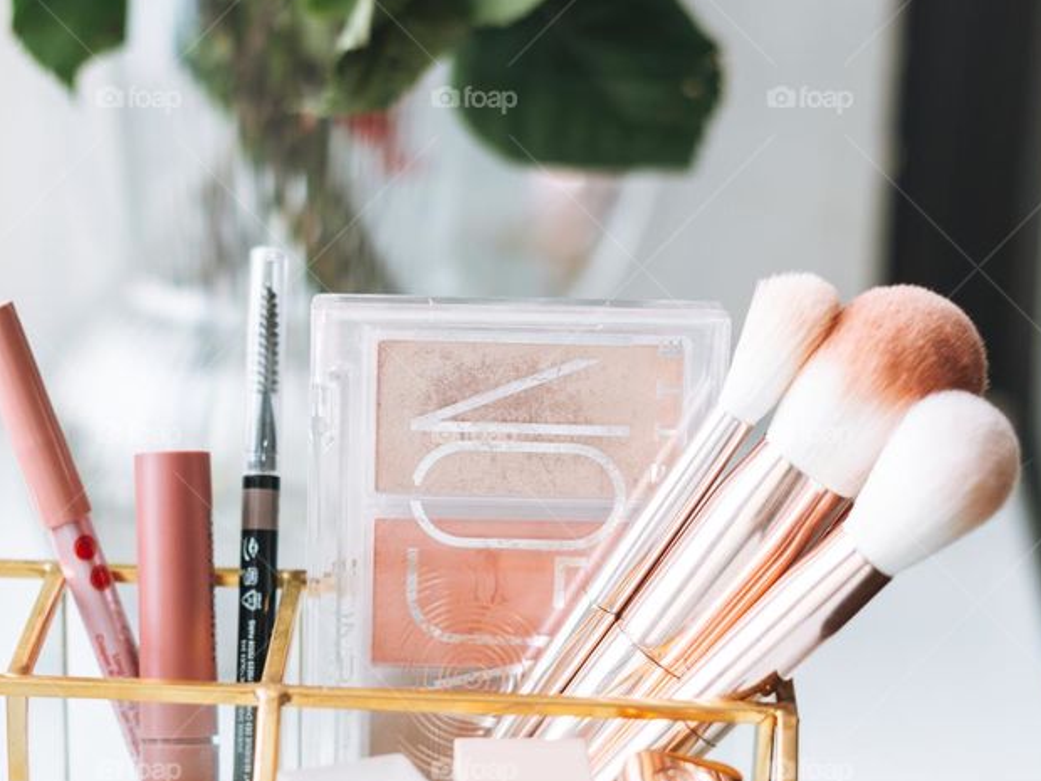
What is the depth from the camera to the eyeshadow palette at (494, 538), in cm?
42.6
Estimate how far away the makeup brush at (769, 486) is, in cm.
39.1
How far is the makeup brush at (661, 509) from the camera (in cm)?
40.9
